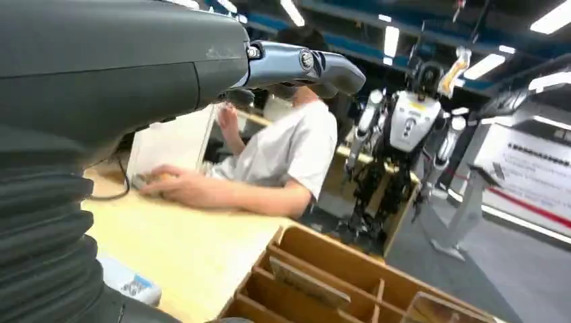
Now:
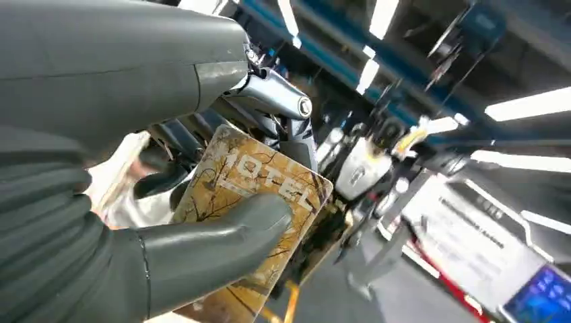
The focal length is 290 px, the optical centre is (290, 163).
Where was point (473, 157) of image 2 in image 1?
[532, 86]
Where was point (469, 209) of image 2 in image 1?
[549, 147]
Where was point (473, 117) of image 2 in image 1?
[518, 43]
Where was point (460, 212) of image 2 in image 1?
[539, 153]
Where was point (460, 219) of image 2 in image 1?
[541, 160]
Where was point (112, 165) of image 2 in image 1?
[204, 114]
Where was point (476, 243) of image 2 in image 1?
[570, 181]
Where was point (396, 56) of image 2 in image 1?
[417, 12]
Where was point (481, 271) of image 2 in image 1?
out of view
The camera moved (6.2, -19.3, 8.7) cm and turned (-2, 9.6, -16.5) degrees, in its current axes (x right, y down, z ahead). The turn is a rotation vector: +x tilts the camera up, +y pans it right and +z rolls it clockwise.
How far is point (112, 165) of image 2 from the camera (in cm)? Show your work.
Same point in image 1: (204, 114)
Lens distortion: small
Corrected for the turn = (204, 114) rotated by (2, -9.6, 16.5) degrees = (168, 69)
Shift in y = 69 - 165 = -96 px
Pixels from centre = 69 - 163 = -94 px
Depth = (focal length × move down - pixels from centre × move ahead) / shift = (290 × (-19.3) - (-94) × 8.7) / (-96) = (-5597 - (-817.8)) / (-96) = -4779.2 / (-96) = 49.8 cm
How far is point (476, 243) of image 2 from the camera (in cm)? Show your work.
Same point in image 1: (570, 181)
Lens distortion: small
Corrected for the turn = (570, 181) rotated by (2, -9.6, 16.5) degrees = (475, 231)
Shift in y = 231 - 243 = -12 px
Pixels from centre = 231 - 163 = 68 px
Depth = (focal length × move down - pixels from centre × move ahead) / shift = (290 × (-19.3) - 68 × 8.7) / (-12) = (-5597 - 591.6) / (-12) = -6188.6 / (-12) = 515.7 cm
